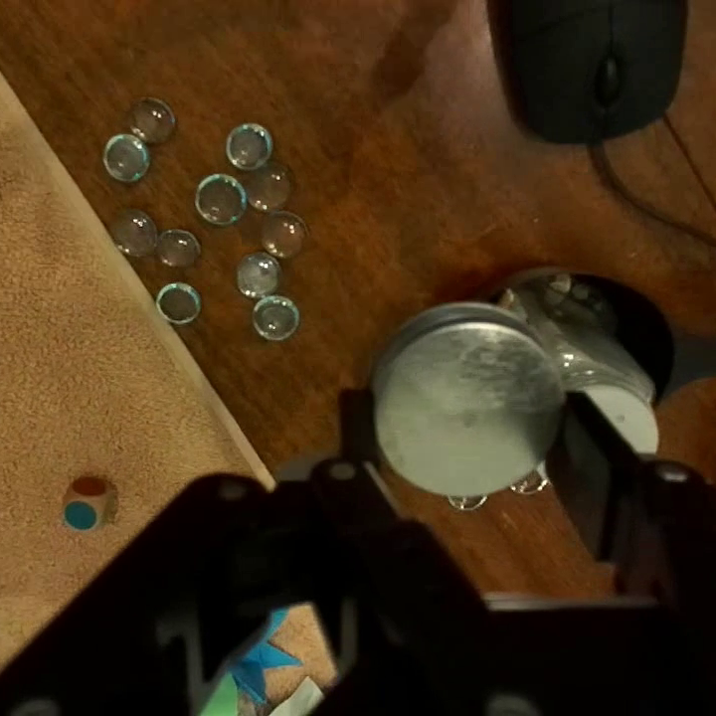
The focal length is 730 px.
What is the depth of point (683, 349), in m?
0.29
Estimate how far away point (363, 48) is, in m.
0.28
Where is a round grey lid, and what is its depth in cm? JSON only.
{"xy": [464, 381], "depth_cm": 16.0}
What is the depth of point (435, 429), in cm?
16.4
